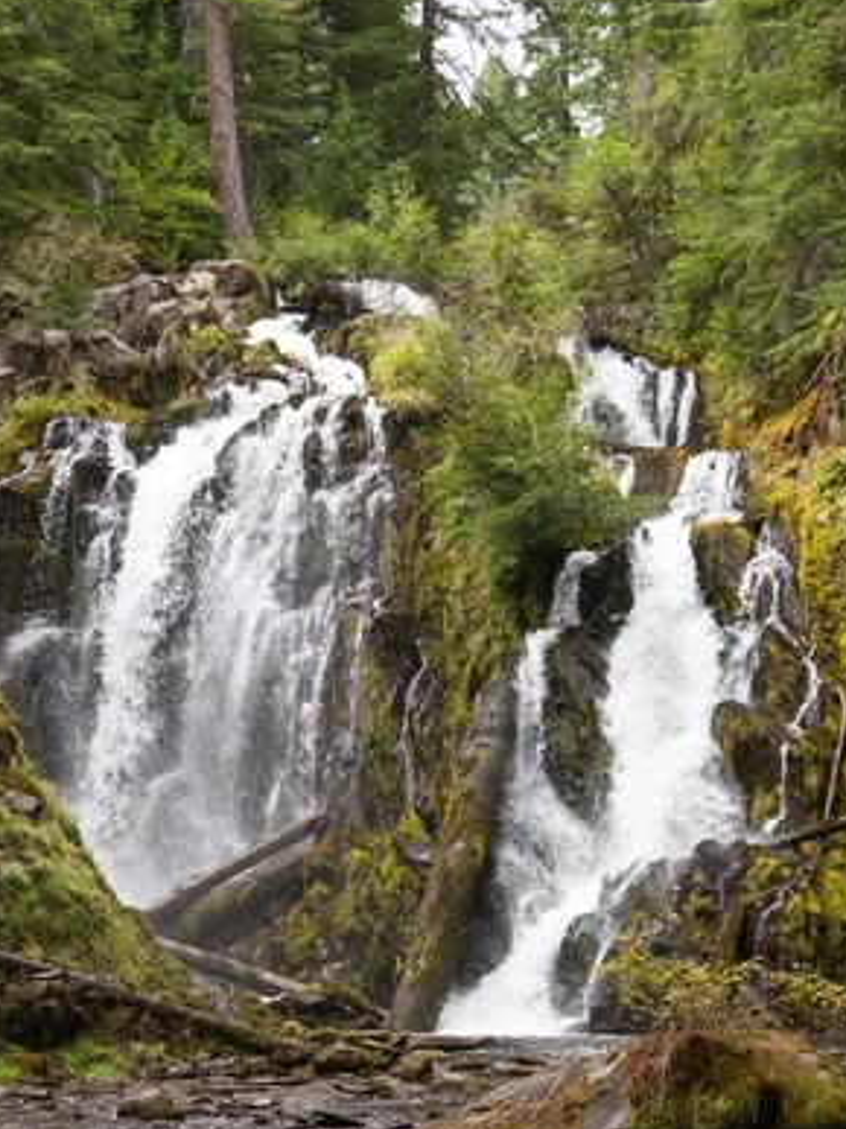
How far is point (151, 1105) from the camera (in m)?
8.852
